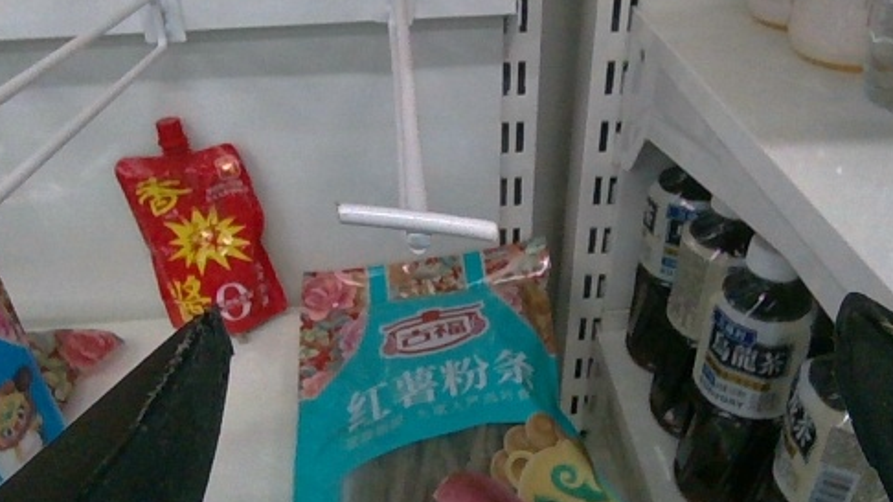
**sideways and vertical correction to aim the gripper at the teal noodle packet located at (447, 480) in inches?**
0.6 left, then 11.2 down

**Measure how far the shelf lip located at (859, 192) is from the gripper's fingertips. Measure in inches. Just the number.**
10.2

**After going 20 in forward, am I still short of the teal noodle packet located at (447, 480)?**
no

